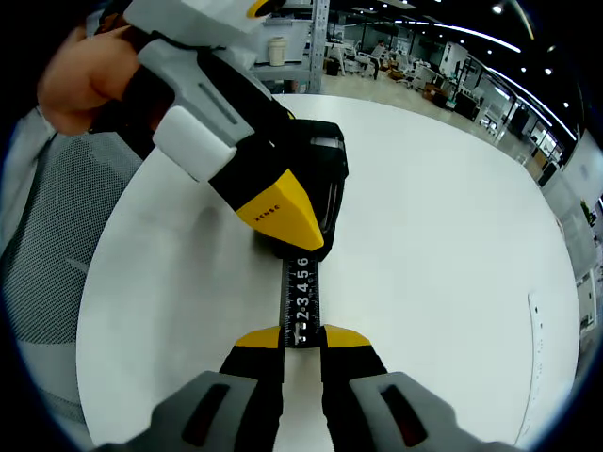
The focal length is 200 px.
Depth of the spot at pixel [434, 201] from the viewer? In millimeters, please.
about 204 millimeters

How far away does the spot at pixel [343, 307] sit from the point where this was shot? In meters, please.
about 0.138 meters

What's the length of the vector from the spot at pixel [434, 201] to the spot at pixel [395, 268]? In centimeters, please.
about 11.6 centimeters

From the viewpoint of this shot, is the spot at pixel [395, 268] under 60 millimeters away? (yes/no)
no

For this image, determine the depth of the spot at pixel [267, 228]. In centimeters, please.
about 9.3 centimeters

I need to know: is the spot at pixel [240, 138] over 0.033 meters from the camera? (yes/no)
yes

